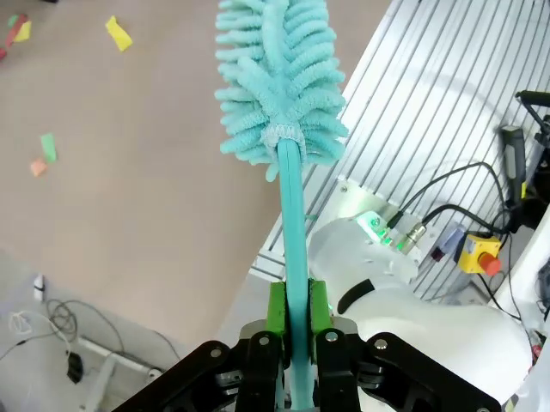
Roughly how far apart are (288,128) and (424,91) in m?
0.456

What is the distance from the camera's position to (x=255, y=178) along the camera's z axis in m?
0.367

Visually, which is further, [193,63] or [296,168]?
[193,63]

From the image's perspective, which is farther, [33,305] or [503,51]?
[33,305]

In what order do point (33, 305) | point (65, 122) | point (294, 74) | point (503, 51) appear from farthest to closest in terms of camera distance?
point (33, 305)
point (503, 51)
point (65, 122)
point (294, 74)

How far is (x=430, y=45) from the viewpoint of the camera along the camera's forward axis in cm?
44.4

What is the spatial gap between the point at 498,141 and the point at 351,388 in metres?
0.628

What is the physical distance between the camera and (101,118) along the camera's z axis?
1.072ft

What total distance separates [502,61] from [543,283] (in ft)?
1.574

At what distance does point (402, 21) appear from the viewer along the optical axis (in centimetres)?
43.0

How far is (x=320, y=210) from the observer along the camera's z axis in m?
0.533

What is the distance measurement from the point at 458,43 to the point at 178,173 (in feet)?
1.719

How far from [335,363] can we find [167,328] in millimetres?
423

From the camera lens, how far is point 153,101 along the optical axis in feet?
1.070

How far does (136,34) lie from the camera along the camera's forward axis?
29.6cm

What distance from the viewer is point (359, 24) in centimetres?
30.9

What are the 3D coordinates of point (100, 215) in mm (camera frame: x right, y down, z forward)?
(-238, 6, 370)

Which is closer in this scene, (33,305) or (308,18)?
(308,18)

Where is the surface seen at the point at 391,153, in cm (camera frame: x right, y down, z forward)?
(19.3, -9.9, 50.5)

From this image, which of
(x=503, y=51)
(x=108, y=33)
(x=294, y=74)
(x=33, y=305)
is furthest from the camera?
(x=33, y=305)

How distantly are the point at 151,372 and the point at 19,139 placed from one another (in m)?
1.685

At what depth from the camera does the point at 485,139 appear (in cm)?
50.2

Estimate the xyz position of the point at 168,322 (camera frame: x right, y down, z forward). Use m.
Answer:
(-0.169, 0.170, 0.437)
